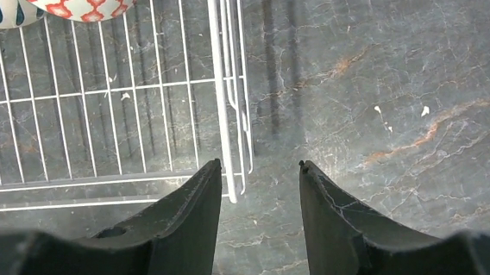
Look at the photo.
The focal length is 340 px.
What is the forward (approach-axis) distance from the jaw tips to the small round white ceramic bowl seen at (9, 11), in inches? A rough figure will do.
6in.

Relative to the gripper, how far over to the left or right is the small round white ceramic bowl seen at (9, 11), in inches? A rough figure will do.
Left: 8in.

